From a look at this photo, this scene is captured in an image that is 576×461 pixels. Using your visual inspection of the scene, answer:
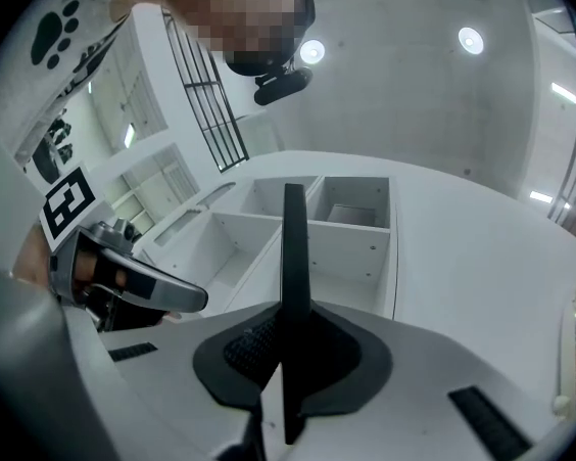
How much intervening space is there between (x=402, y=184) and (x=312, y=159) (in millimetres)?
1244

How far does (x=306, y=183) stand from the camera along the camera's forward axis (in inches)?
28.95

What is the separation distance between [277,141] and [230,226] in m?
4.140

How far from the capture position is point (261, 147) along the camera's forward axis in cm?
374.4

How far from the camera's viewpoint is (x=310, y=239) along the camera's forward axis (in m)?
0.471

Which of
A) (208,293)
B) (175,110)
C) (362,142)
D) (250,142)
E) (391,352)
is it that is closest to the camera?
(391,352)

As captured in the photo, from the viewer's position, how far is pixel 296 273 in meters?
0.101

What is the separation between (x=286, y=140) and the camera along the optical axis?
12.111ft

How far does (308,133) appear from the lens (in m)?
3.318

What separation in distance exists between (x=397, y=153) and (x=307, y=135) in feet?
6.964

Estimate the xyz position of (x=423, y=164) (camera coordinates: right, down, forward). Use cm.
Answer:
(285.0, -139.1, 242.1)

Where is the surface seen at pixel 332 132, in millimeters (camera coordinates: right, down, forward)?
(996, -2237, 3053)

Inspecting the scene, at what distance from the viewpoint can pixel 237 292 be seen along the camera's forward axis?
0.315 m

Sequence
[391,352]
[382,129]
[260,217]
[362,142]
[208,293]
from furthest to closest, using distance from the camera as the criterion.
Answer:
[362,142], [382,129], [208,293], [260,217], [391,352]

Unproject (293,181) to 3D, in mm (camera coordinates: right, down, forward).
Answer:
(28, -253, 770)

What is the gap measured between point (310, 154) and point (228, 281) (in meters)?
2.090

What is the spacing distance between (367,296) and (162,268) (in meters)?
0.769

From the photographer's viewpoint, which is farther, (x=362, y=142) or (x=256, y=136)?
(x=256, y=136)

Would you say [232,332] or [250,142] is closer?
[232,332]

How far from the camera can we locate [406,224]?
26.15 inches

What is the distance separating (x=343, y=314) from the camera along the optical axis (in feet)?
0.270

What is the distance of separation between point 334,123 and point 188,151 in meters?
3.044

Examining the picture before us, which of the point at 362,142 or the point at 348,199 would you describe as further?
the point at 362,142
